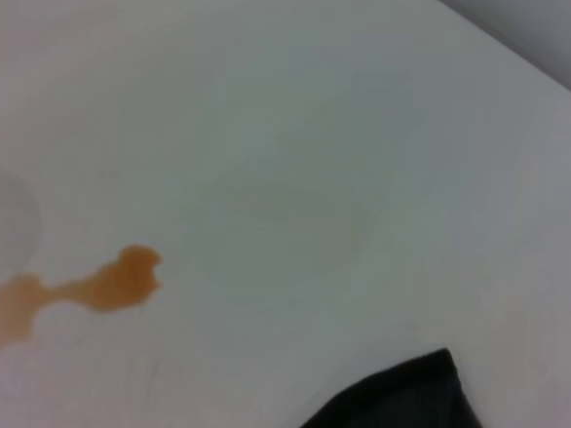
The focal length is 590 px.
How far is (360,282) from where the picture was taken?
268 mm

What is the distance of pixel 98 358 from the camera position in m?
0.243

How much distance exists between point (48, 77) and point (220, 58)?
0.093 metres

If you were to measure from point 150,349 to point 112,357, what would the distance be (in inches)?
0.60

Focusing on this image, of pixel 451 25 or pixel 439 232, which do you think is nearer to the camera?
pixel 439 232

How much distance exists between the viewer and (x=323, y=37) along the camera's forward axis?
35.3 centimetres

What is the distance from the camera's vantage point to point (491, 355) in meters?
0.253

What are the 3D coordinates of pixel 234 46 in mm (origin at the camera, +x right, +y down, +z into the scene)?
(-30, -97, 345)

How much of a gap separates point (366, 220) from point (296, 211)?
3.5 centimetres

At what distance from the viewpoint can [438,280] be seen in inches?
10.67

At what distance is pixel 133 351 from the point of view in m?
0.246

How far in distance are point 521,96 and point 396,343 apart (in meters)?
0.171

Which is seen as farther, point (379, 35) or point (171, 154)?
point (379, 35)

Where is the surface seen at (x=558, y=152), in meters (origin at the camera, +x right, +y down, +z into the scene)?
(0.146, -0.033, 0.316)

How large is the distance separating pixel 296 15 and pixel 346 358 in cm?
21.5

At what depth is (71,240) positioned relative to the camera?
27.2cm

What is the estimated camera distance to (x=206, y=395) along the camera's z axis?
237 mm

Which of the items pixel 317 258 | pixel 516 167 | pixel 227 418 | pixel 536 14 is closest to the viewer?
pixel 227 418

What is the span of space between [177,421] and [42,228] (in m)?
0.110

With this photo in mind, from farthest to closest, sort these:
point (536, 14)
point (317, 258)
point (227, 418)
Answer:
point (536, 14) > point (317, 258) > point (227, 418)

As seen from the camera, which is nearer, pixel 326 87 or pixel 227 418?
pixel 227 418

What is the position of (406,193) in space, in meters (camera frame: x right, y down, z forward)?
(0.061, -0.010, 0.296)

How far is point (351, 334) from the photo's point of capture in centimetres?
25.4
